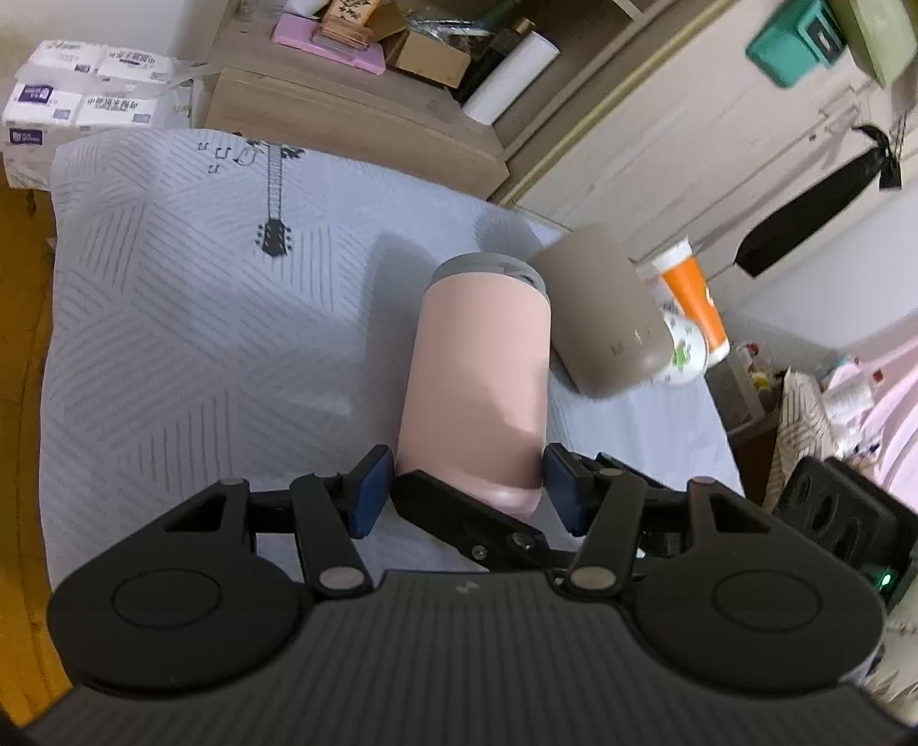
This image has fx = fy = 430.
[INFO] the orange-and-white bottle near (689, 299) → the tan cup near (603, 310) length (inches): 8.7
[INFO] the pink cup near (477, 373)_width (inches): 2.2
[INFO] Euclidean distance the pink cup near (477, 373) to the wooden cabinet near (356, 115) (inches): 18.4
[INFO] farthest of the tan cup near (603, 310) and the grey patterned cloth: tan cup
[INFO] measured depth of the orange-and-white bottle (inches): 15.9
